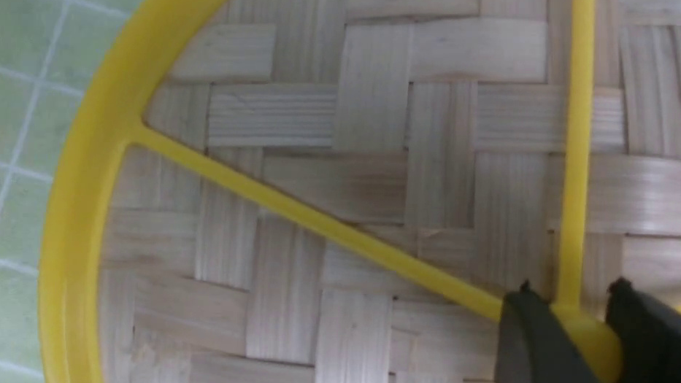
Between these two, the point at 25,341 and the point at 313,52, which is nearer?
the point at 313,52

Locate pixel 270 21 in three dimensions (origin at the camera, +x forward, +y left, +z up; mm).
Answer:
(167, 18, 43)

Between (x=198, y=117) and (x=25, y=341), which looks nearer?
(x=198, y=117)

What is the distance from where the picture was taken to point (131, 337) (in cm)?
16.7

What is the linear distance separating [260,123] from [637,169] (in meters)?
0.088

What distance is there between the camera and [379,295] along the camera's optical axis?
0.514 feet

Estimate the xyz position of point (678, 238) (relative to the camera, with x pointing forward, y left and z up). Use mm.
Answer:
(150, -74, -10)

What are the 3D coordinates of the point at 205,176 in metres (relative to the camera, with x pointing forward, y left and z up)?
(0.167, 0.034, 0.004)

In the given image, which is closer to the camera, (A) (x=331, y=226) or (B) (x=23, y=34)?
(A) (x=331, y=226)

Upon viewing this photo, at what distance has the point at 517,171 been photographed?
153mm

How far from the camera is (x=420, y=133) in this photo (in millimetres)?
157

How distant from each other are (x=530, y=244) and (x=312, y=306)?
0.052 m

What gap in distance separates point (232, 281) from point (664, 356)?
98 millimetres

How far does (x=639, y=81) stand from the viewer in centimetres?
15.5

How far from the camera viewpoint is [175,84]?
0.559ft

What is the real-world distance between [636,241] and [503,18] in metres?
0.059

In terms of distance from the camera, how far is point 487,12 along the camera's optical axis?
0.519 feet

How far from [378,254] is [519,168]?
0.123 ft

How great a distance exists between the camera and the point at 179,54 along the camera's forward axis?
0.560ft

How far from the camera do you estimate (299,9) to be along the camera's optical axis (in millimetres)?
166

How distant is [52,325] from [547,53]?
5.52 inches
